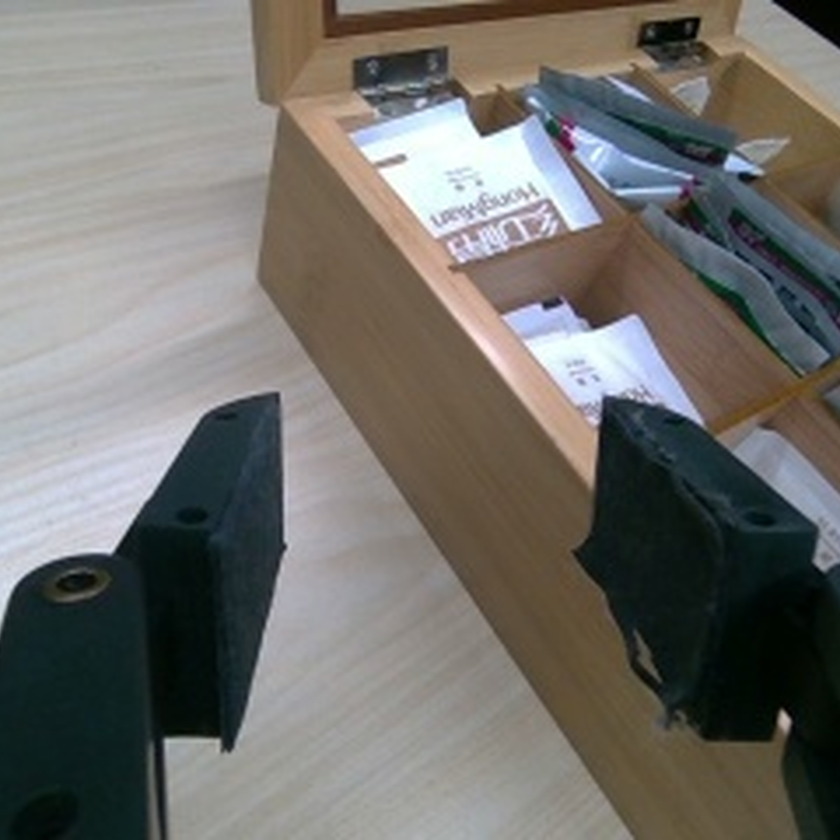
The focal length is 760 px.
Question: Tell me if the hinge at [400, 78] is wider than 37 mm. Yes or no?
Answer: No.

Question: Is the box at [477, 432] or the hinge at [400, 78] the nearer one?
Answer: It looks like the box is nearer.

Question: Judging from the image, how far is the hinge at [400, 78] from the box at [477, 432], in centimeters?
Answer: Best guess: 12.7 cm.

